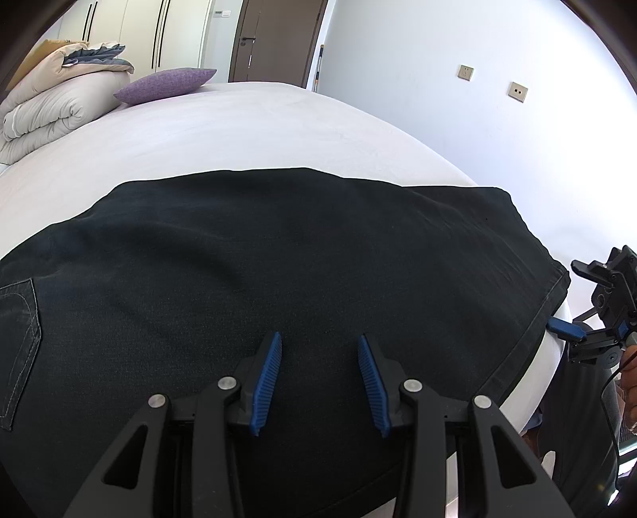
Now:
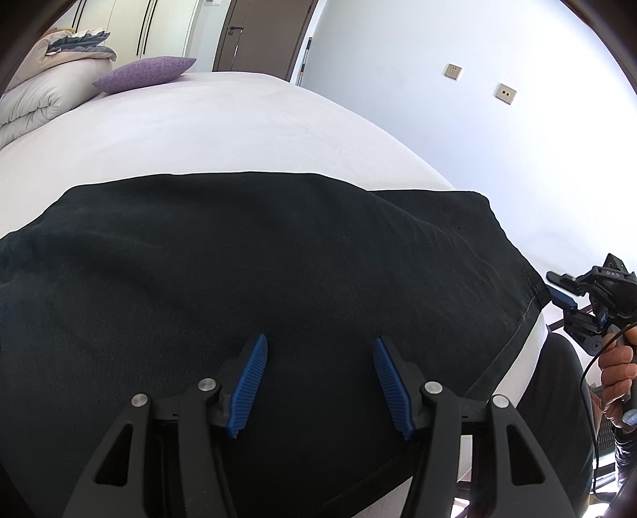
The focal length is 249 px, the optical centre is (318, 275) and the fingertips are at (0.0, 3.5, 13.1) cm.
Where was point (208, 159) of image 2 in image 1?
[259, 160]
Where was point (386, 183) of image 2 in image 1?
[419, 181]
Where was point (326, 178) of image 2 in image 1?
[371, 181]
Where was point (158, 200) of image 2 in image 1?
[220, 195]
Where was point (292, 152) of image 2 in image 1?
[336, 156]
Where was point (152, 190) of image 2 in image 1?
[212, 185]
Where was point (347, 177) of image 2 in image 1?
[387, 179]
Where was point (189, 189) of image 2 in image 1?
[250, 184]
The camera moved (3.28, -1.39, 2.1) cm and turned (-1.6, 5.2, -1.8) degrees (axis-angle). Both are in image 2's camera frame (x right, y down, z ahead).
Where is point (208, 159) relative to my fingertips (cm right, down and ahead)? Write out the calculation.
Same point in image 1: (259, 160)
Lens distortion: too large to triangulate
Estimated depth ~ 22.3 cm
Right of the camera ~ -11.6 cm
Down from the camera ~ -12.1 cm
From the fingertips = (right, down, depth) - fingertips = (-11.6, -12.1, 22.3) - (0.0, 3.5, 13.1) = (-11.6, -15.6, 9.2) cm
Would closing now pinch that exact spot? no
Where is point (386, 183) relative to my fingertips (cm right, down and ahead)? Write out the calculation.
Same point in image 1: (419, 181)
Lens distortion: too large to triangulate
Estimated depth ~ 28.4 cm
Right of the camera ~ 8.3 cm
Down from the camera ~ -11.3 cm
From the fingertips = (right, down, depth) - fingertips = (8.3, -11.3, 28.4) - (0.0, 3.5, 13.1) = (8.3, -14.8, 15.3) cm
Would closing now pinch that exact spot? no
